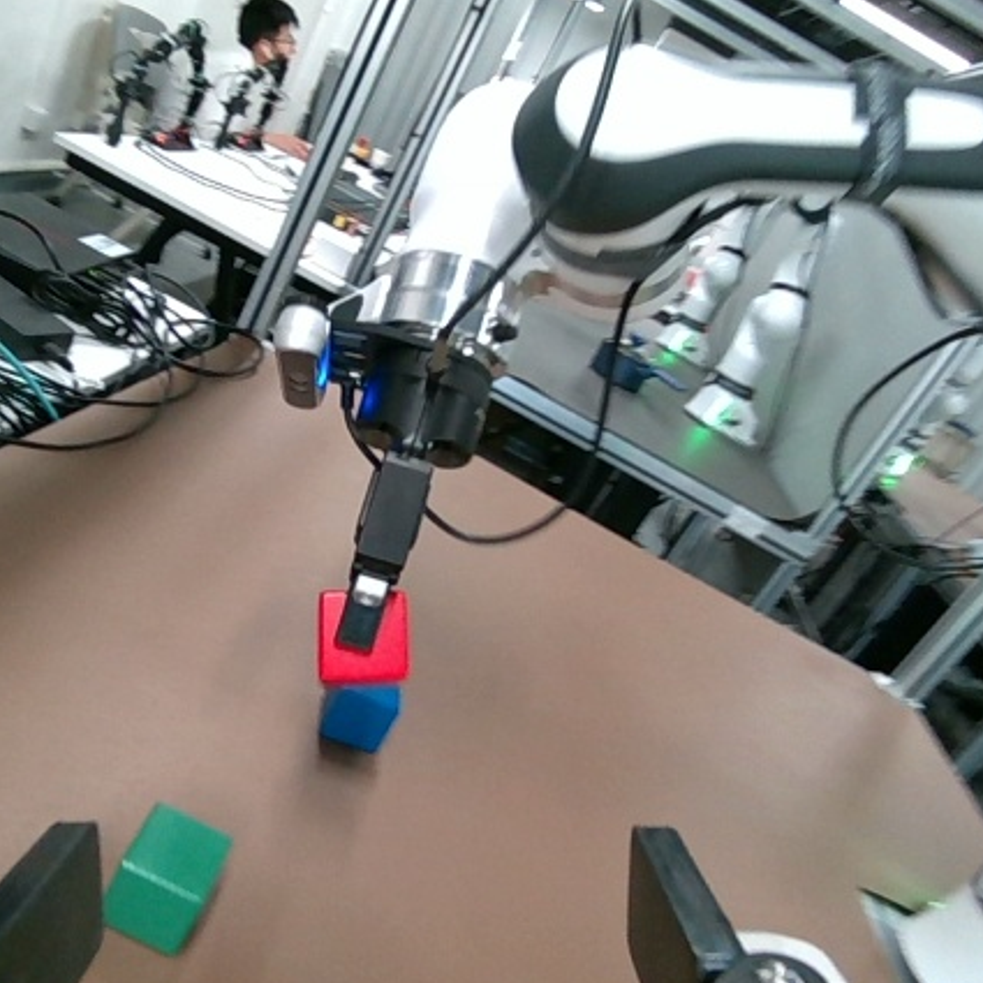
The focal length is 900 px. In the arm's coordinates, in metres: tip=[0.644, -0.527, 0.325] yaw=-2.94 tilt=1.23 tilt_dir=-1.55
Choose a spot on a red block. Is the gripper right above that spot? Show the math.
Red block: at (338, 667)
Spot straight below the gripper: below the picture
Gap right in the picture ≈ 0.057 m
Gap up in the picture ≈ 0.349 m
Picture right, in the arm's axes = (cos(yaw), sin(yaw)) = (cos(-2.94), sin(-2.94)) = (-0.980, -0.200)
Picture up, in the arm's axes = (-sin(yaw), cos(yaw)) = (0.200, -0.980)
Move = gap right · picture right + gap up · picture up = 0.057 · (-0.980, -0.200) + 0.349 · (0.200, -0.980) = (0.014, -0.353) m
Goal = tip + move = (0.644, -0.527) + (0.014, -0.353) = (0.658, -0.880) m
Distance to move = √(0.014² + (-0.353)²) = 0.353 m
Lined up (within 0.02 m)? 0.353 ≥ 0.02, so no
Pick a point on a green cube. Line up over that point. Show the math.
Green cube: at (170, 870)
Spot straight below the gripper: below the picture
Gap right in the picture ≈ 0.000 m
Gap up in the picture ≈ 0.224 m
Picture right, in the arm's axes = (cos(yaw), sin(yaw)) = (cos(-2.94), sin(-2.94)) = (-0.980, -0.200)
Picture up, in the arm's axes = (-sin(yaw), cos(yaw)) = (0.200, -0.980)
Move = gap right · picture right + gap up · picture up = 0.000 · (-0.980, -0.200) + 0.224 · (0.200, -0.980) = (0.045, -0.220) m
Goal = tip + move = (0.644, -0.527) + (0.045, -0.220) = (0.689, -0.747) m
Distance to move = √(0.045² + (-0.220)²) = 0.225 m
Lined up already (within 0.02 m)? 0.225 ≥ 0.02, so no
